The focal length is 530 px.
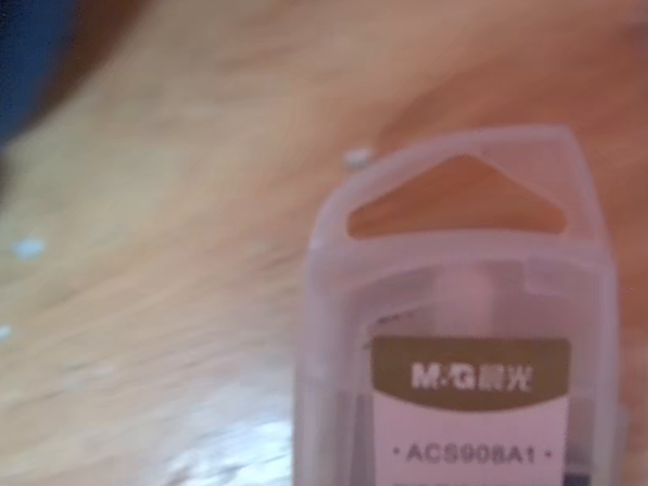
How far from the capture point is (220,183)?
0.085 meters

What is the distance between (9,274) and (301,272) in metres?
0.045

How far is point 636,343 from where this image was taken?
0.072 meters

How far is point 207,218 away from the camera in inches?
3.41

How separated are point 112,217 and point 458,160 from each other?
5.2 centimetres

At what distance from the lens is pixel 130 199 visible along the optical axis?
0.089 m

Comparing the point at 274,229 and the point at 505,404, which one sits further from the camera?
the point at 274,229

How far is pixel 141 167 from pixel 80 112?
1.0 centimetres

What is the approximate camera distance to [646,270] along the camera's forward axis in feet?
0.233

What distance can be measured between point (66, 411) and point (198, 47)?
6.0cm

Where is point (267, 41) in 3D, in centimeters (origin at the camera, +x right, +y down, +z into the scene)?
(-0.6, -2.5, 8.0)

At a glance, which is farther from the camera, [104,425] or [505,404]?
[104,425]

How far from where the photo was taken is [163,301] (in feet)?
0.298

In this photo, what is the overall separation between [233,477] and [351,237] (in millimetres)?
45

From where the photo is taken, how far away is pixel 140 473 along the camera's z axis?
0.098m

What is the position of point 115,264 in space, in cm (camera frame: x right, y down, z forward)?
(-3.0, 0.4, 9.2)

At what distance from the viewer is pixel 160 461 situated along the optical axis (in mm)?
97

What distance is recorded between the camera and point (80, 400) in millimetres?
98

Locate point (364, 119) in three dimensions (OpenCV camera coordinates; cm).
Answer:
(0.7, -1.6, 7.9)

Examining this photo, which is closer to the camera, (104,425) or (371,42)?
(371,42)
